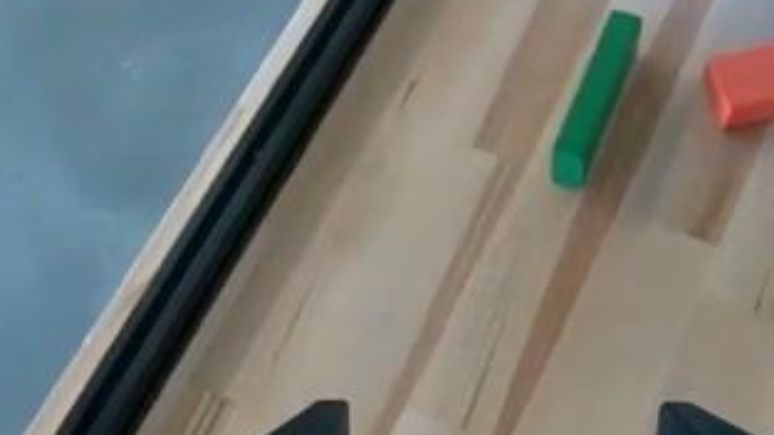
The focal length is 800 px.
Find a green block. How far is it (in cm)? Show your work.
Location: (582, 127)
Endpoints: (562, 183), (628, 13)
Apparent span = sqrt((628 - 562)^2 + (183 - 13)^2) = 182 px
True span ≈ 8.1 cm
Distance from the camera = focal length * true span / apparent span = 800 * 8.1 / 182 = 35.6 cm
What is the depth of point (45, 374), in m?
1.33
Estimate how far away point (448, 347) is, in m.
0.33
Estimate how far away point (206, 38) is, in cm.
155.2
